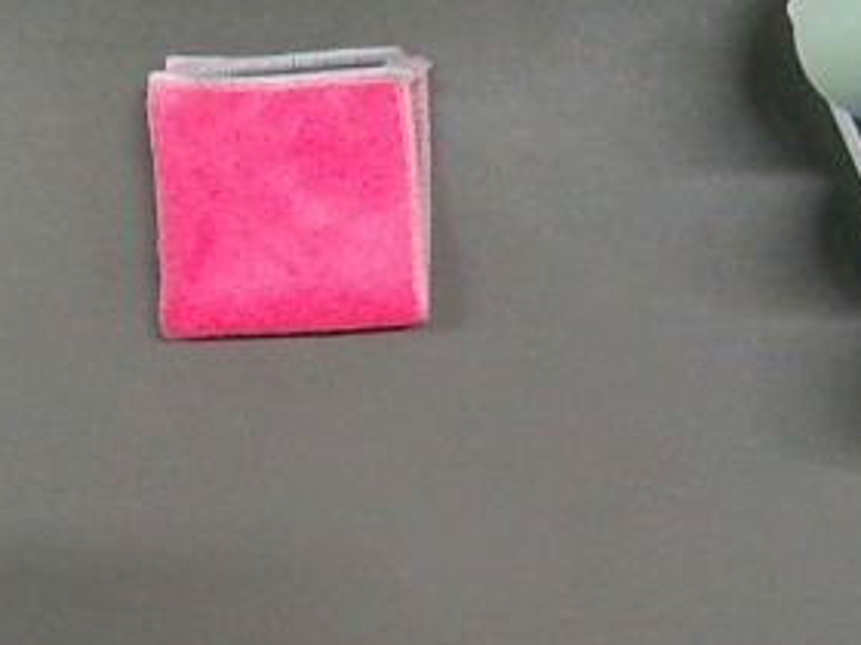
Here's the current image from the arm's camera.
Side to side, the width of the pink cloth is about 118 millimeters.
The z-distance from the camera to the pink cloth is 514 millimeters.
